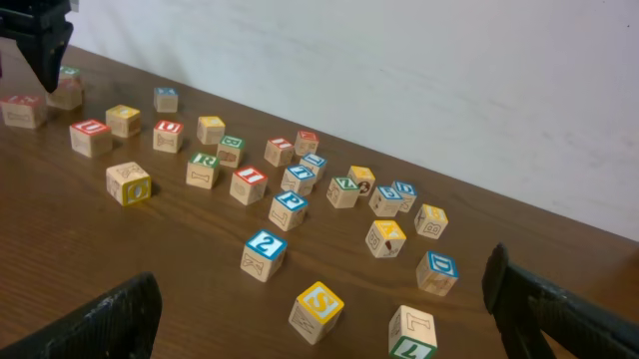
What's the actual width across the cube located at (127, 178), in mm?
=> Somewhere near 44 mm.
What's the camera's distance to the butterfly block located at (437, 275), in mm?
=> Roughly 332 mm.
